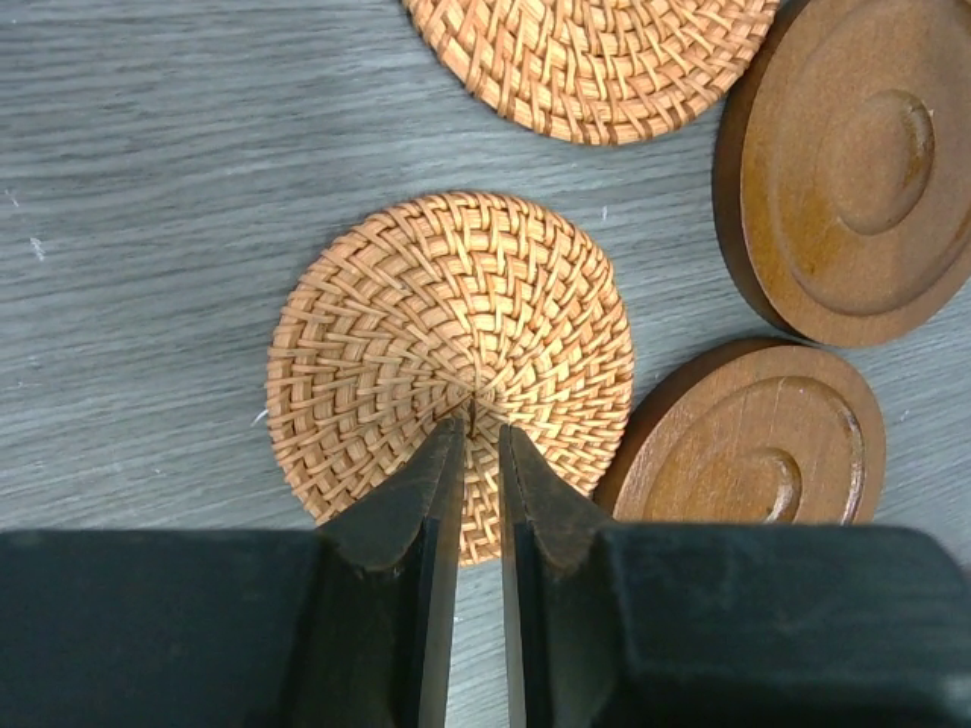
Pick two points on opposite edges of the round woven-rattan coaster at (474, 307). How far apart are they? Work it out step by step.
True size: about 9.5 cm
Opposite edges: (279, 321), (625, 419)
Size in the image = sqrt((625 - 279)^2 + (419 - 321)^2) = 360 px
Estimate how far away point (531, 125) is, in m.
0.14
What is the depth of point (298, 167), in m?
0.13
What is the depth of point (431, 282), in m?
0.14
